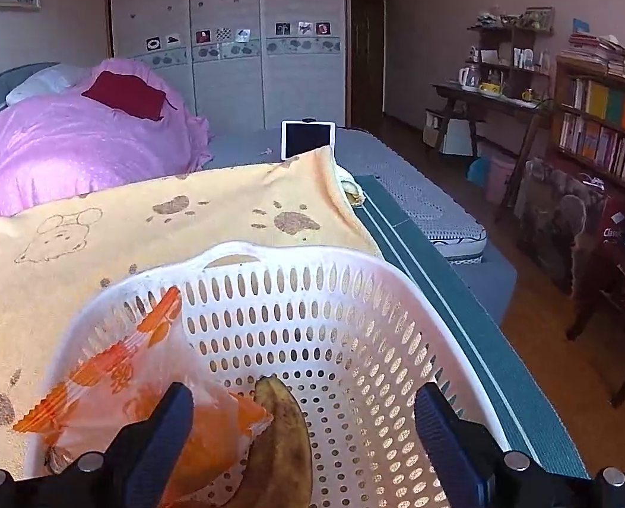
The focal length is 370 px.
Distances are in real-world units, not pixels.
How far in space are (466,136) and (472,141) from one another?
0.072 metres

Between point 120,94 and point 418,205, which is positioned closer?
point 418,205

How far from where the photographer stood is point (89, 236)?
13.81 inches

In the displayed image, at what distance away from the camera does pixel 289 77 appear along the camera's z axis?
11.072ft

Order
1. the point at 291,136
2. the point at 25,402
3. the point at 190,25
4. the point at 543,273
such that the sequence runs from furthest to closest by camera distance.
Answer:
1. the point at 190,25
2. the point at 543,273
3. the point at 291,136
4. the point at 25,402

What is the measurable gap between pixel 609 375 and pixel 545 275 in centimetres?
67.2

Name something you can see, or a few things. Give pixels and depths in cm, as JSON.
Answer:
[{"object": "purple duvet", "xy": [67, 155], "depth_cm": 84.9}, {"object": "orange-printed plastic bag", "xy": [127, 387], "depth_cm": 10.7}, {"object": "basket", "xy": [364, 321], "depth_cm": 18.9}, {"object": "brown-spotted banana", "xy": [257, 505], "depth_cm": 11.3}]

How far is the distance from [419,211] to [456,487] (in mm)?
1171

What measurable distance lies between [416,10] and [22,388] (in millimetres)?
4880

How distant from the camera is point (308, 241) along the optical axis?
1.087 feet

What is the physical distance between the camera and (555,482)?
5.7cm

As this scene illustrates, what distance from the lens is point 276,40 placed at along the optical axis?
3.171 metres

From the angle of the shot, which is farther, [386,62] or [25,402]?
[386,62]

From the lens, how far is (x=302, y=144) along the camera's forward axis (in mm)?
1425

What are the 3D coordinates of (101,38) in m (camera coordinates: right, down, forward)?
(-2.005, -2.187, 2.675)

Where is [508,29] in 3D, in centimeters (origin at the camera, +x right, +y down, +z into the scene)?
(146.2, -172.2, 206.7)

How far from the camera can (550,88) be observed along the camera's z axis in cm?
191.6

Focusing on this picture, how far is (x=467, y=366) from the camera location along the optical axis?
0.410 ft
